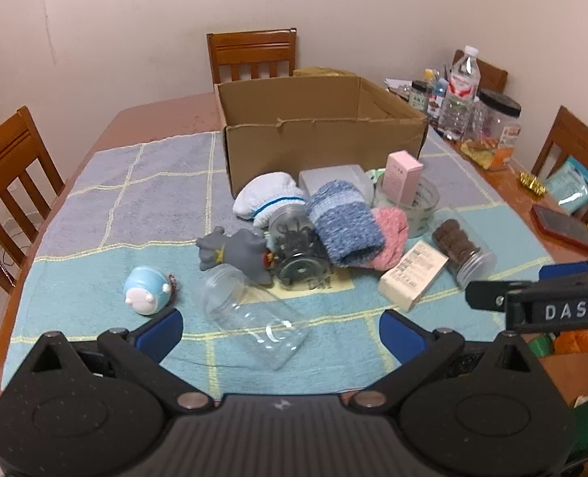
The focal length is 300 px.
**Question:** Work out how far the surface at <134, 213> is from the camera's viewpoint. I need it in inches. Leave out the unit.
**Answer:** 14.9

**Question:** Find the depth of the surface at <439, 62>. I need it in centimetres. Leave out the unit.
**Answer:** 130.6

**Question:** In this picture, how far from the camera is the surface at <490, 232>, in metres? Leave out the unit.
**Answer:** 0.371

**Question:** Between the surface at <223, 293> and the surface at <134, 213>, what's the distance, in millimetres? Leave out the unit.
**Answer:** 216

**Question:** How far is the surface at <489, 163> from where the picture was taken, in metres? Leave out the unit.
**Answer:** 0.497

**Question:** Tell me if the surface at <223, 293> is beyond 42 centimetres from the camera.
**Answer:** No

